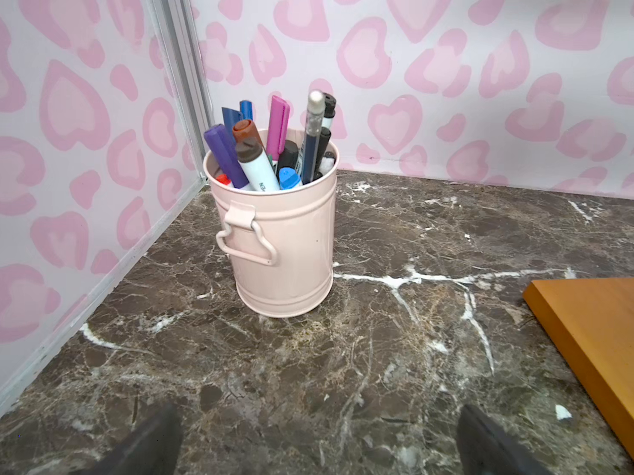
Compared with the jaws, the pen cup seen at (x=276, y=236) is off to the left.
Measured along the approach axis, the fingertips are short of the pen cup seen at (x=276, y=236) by 112 millimeters.
